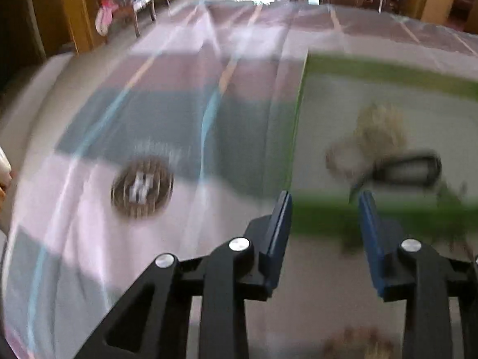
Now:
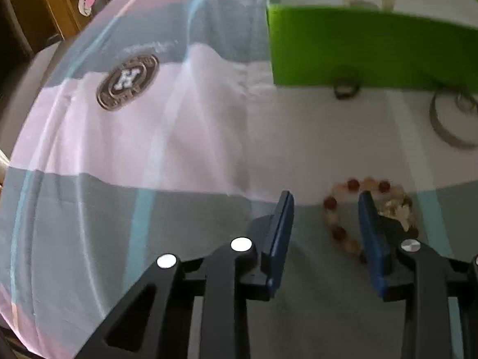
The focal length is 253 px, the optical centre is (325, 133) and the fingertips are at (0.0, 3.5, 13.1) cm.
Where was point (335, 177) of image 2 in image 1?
[335, 327]
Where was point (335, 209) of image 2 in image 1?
[332, 352]
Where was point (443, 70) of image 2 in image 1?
[443, 216]
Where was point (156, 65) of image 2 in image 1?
[170, 184]
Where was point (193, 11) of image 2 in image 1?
[206, 118]
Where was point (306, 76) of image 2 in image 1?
[314, 227]
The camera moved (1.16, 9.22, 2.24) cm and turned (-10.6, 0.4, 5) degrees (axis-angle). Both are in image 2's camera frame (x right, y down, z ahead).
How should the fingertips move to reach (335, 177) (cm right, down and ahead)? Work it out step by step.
In image 1: (335, 327)
Lens distortion: too large to triangulate
Depth ≈ 16.1 cm
Right of the camera = (x - centre x) · depth / focal length = (335 - 325) · 16.1 / 253 = 0.6 cm
Down from the camera = (y - centre y) · depth / focal length = (177 - 133) · 16.1 / 253 = 2.8 cm
Offset = (right, down, depth) - fingertips = (0.6, 2.8, 16.1) - (0.0, 3.5, 13.1) = (0.6, -0.7, 3.0) cm
Between the fingers? no
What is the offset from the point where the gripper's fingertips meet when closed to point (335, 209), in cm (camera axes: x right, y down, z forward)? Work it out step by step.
In image 1: (332, 352)
Lens distortion: too large to triangulate
Depth ≈ 14.8 cm
Right of the camera ≈ 0.6 cm
Down from the camera ≈ 4.6 cm
Offset = (right, down, depth) - fingertips = (0.6, 4.6, 14.8) - (0.0, 3.5, 13.1) = (0.6, 1.1, 1.7) cm
Between the fingers? maybe
